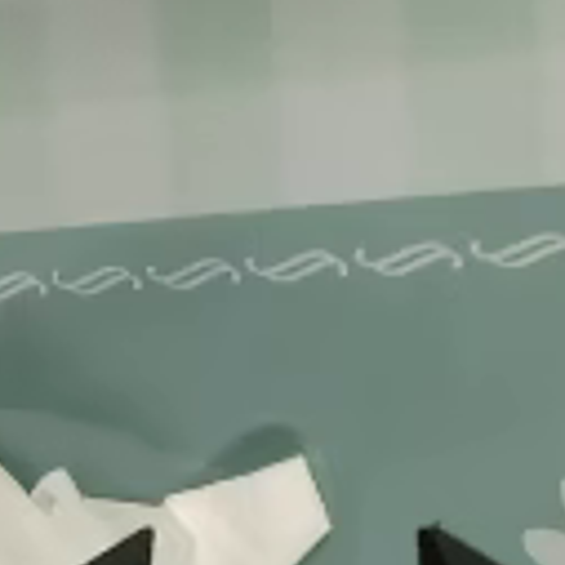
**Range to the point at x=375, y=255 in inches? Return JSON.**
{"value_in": 12.7}

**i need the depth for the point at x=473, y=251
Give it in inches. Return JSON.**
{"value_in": 12.4}

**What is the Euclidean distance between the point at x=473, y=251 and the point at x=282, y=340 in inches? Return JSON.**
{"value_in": 2.7}

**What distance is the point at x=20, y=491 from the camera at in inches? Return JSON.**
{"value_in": 14.0}

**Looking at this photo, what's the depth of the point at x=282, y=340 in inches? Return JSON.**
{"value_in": 13.1}

